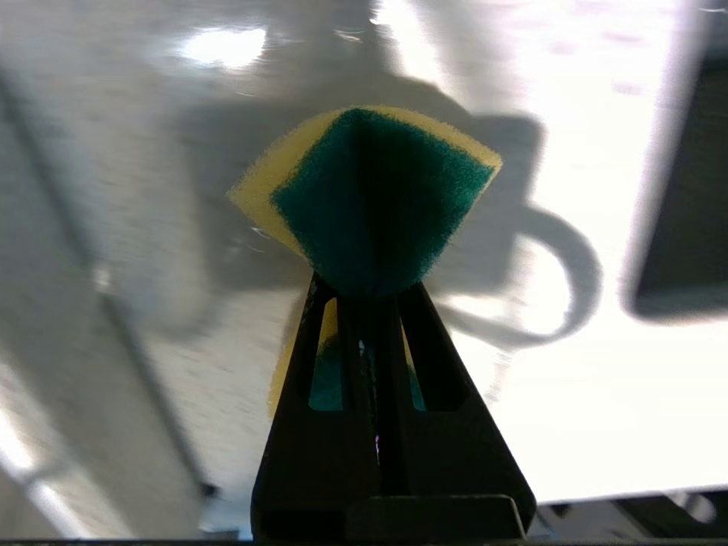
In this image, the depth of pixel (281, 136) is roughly 12.4 cm.
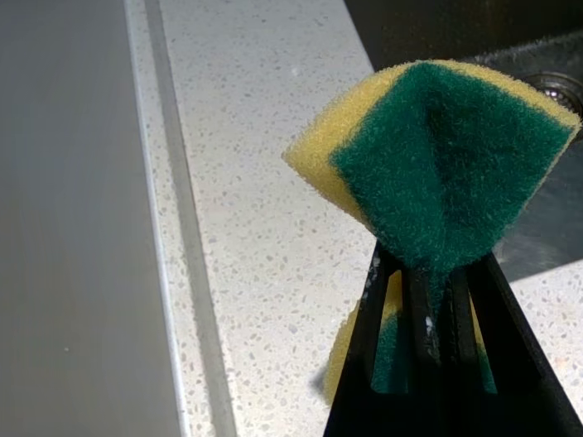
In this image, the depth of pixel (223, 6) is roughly 49.5 cm.
